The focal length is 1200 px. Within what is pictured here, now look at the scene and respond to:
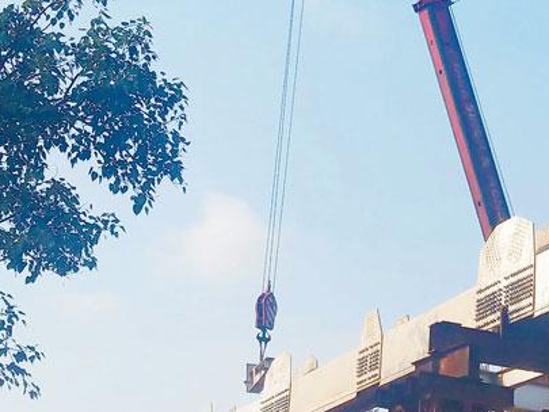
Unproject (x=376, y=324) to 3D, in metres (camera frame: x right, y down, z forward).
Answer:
(1.80, 2.10, 21.01)

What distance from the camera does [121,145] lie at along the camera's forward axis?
12.8 m

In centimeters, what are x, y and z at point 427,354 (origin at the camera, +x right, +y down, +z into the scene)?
(243, 235, 1872)

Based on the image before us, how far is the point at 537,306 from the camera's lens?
676 inches

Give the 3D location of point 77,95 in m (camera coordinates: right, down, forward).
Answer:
(-1.98, -1.11, 12.51)

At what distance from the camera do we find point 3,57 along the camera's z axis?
12267 mm

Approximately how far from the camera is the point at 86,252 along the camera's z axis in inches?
518

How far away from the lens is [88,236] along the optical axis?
13.1 metres

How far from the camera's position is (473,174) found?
31002mm

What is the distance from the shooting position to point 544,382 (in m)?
20.9

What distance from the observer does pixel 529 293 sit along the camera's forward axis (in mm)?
17419

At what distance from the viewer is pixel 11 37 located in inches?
485
